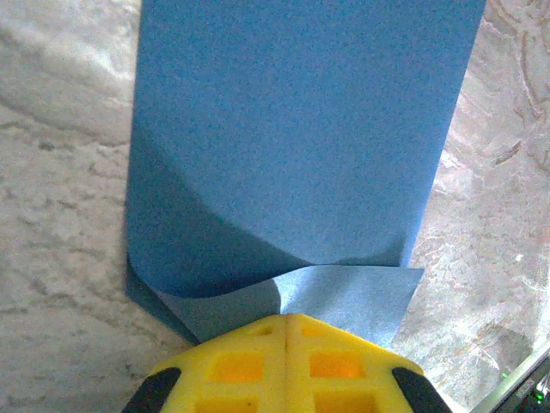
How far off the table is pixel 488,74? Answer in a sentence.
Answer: Relative to the table, the height of pixel 488,74 is 0mm.
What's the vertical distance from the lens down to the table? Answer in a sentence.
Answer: The lens's height over the table is 60mm.
